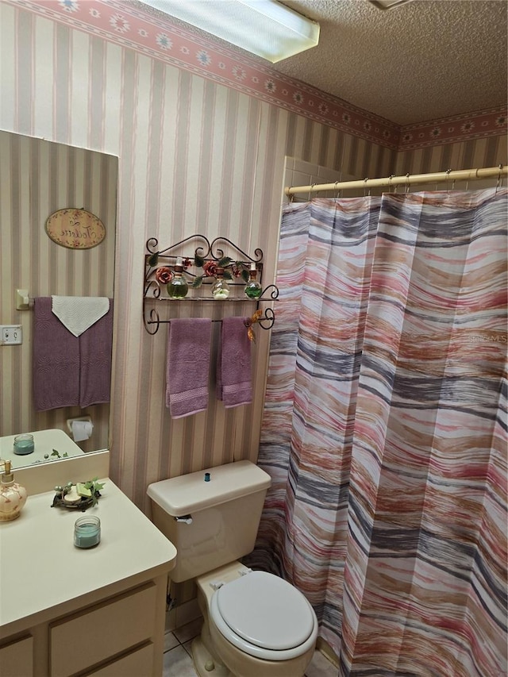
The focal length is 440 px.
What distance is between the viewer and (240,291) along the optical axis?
1.98 metres

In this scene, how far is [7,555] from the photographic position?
4.01ft

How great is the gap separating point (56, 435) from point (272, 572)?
52.6 inches

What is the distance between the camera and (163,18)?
1.56 meters

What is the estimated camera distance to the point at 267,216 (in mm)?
2008

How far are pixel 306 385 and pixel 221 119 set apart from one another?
1.17m

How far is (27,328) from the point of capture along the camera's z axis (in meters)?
1.46

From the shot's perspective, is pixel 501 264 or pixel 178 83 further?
pixel 178 83

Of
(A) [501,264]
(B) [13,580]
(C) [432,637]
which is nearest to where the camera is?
(B) [13,580]

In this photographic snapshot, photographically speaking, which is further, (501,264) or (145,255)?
(145,255)

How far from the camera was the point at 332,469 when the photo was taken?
1875mm

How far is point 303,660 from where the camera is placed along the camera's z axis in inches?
59.4

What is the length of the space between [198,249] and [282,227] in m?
0.46

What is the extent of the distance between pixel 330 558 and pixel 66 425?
125 cm

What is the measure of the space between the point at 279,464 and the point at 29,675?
1.28 metres

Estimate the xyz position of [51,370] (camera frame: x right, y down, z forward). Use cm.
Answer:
(-70, 11, 152)

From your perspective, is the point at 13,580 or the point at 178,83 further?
the point at 178,83

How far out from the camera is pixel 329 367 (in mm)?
1870

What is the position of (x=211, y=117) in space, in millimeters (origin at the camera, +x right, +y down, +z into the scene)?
(-168, -876, 1749)

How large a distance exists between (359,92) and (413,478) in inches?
67.2

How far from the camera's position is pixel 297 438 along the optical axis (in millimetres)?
2055

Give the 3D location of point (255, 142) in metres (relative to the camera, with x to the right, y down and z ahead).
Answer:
(0.01, -0.84, 1.90)

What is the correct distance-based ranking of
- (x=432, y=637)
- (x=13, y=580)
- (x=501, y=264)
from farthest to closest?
(x=432, y=637), (x=501, y=264), (x=13, y=580)
